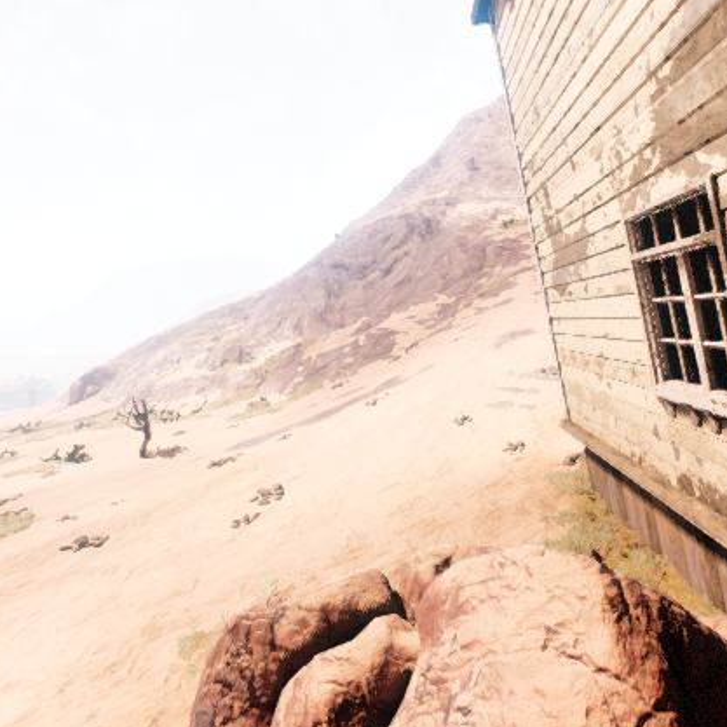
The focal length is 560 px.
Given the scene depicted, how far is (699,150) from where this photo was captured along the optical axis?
3.19 meters

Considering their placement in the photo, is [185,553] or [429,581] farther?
[185,553]

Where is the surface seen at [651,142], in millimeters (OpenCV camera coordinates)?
(2094, -1610, 3734)

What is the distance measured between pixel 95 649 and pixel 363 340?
19877mm

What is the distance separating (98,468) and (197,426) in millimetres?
5947

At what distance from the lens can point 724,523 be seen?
389 cm

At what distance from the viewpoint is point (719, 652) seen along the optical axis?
7.30 ft

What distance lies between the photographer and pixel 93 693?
18.8 ft

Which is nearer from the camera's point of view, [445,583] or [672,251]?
[445,583]

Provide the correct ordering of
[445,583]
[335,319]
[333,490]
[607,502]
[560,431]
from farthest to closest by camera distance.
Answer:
[335,319] > [560,431] > [333,490] > [607,502] > [445,583]

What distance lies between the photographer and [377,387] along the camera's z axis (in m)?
17.5

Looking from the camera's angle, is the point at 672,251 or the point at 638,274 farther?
the point at 638,274

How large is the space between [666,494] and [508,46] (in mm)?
5888

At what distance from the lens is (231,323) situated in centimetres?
5544

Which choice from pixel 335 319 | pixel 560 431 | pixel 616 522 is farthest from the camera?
pixel 335 319

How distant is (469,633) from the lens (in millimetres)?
2282

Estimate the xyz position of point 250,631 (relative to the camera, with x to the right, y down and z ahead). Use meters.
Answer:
(-0.53, 1.26, 2.94)

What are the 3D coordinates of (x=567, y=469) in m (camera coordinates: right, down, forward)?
(3.34, 1.68, 9.16)

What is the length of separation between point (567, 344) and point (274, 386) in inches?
863

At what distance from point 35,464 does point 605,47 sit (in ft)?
74.9

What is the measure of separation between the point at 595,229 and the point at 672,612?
3958 millimetres

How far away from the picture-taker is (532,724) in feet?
6.08

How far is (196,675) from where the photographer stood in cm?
565
